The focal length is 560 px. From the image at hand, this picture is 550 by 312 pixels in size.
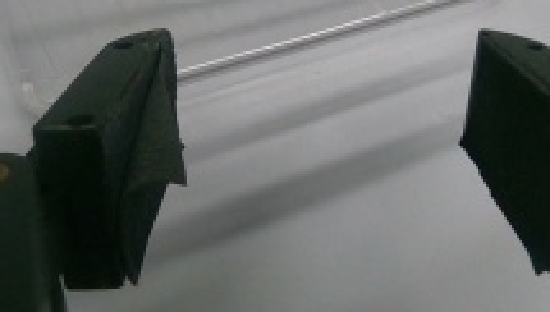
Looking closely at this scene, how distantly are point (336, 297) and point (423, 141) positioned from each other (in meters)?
0.05

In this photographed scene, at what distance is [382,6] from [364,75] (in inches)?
1.05

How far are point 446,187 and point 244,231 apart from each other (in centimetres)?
5.3

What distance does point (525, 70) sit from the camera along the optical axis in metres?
0.09

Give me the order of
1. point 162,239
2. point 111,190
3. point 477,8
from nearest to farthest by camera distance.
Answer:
point 111,190 < point 162,239 < point 477,8

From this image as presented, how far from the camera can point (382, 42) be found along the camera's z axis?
157 millimetres

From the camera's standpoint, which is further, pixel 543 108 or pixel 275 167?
pixel 275 167

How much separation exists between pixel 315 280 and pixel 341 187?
0.077 ft

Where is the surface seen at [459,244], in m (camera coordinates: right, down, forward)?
(0.045, 0.021, 0.135)

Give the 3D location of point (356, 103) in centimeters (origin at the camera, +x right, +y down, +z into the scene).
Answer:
(2.2, -1.4, 14.7)

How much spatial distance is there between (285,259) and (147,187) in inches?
1.85

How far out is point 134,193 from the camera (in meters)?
0.08

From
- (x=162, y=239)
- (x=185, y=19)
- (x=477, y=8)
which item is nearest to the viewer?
(x=162, y=239)

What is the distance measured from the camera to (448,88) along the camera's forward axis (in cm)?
15.5

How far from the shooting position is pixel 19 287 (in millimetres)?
58

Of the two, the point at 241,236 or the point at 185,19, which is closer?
the point at 241,236

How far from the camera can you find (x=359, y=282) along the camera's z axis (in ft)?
0.41

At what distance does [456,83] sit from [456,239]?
0.05 meters

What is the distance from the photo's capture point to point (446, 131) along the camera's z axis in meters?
0.15

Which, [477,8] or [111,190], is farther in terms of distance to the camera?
[477,8]

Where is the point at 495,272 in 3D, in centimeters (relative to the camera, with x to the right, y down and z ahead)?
(5.3, 2.8, 13.3)

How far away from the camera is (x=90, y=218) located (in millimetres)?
77

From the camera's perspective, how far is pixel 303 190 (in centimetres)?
13.4
